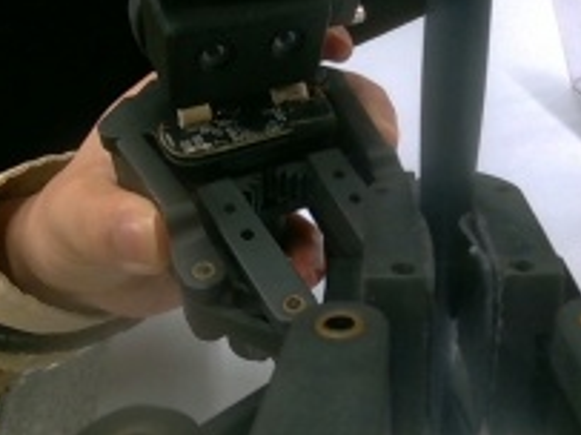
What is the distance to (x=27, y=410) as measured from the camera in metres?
1.503

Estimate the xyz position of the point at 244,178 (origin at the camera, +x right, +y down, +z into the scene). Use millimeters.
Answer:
(-11, -10, 167)

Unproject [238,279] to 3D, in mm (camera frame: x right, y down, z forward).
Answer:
(-11, 14, 142)

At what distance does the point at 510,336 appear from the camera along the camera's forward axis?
0.240 feet

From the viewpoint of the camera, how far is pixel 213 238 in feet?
0.490

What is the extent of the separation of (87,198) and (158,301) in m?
0.061

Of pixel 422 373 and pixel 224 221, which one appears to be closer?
pixel 422 373

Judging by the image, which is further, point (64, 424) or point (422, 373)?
point (64, 424)

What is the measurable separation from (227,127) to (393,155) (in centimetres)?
4.5

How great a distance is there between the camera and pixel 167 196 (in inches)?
6.05

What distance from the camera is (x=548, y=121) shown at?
1.058ft

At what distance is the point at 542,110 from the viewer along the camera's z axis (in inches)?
13.00

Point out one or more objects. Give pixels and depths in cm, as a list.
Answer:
- brush [453,61]: 7.8 cm

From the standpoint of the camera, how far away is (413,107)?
39.0 cm

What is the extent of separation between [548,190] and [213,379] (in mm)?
185

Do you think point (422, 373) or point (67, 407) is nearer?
point (422, 373)

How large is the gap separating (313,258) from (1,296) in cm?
11.9

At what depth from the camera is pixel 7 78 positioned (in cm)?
78.5
